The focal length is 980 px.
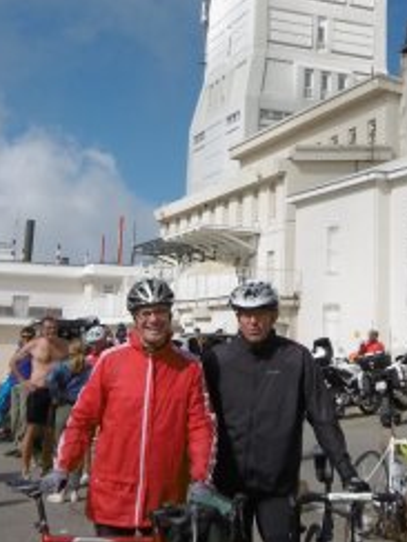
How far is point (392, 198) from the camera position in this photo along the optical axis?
118 ft

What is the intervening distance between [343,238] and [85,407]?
33.8 meters

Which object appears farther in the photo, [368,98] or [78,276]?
[78,276]

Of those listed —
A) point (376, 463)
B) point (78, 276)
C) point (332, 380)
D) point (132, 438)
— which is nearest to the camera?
point (132, 438)

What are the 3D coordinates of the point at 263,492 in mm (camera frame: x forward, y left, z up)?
(5020, -304, -1066)

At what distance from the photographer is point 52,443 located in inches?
505

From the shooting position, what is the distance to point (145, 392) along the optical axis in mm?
4882

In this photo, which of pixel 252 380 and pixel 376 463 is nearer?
pixel 252 380

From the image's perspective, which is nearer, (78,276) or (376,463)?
(376,463)

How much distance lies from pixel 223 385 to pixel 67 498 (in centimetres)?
725

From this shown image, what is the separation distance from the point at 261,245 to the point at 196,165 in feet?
80.9

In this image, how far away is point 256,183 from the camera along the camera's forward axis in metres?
50.5

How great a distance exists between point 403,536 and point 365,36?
212ft

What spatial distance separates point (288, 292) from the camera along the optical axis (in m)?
42.6

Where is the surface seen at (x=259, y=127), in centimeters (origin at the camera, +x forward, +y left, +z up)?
(6490, -371, 957)

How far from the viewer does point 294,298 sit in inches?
1655

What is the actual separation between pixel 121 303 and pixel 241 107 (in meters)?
17.8

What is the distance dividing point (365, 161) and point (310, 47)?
78.6 ft

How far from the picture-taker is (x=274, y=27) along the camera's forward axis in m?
66.7

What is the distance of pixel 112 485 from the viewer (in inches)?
193

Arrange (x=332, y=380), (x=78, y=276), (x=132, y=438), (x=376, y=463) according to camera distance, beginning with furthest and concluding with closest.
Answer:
(x=78, y=276), (x=332, y=380), (x=376, y=463), (x=132, y=438)

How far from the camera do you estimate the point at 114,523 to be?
486cm

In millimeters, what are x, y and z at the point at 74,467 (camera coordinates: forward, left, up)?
(4784, 585, -888)
